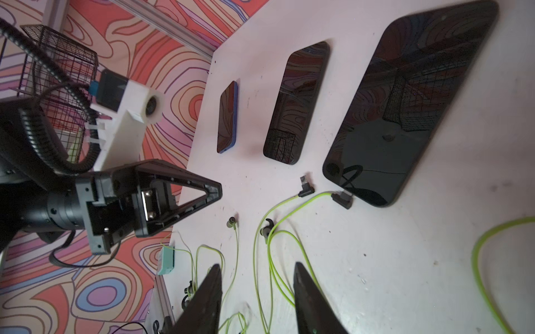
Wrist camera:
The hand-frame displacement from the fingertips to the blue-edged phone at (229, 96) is 71 mm to the left, 30 mm up and 392 mm forward.
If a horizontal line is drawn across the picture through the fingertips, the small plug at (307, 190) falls above it.
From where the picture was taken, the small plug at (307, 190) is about 217 mm away.
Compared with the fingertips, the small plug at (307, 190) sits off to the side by 55 mm to the right.
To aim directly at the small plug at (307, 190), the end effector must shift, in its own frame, down.
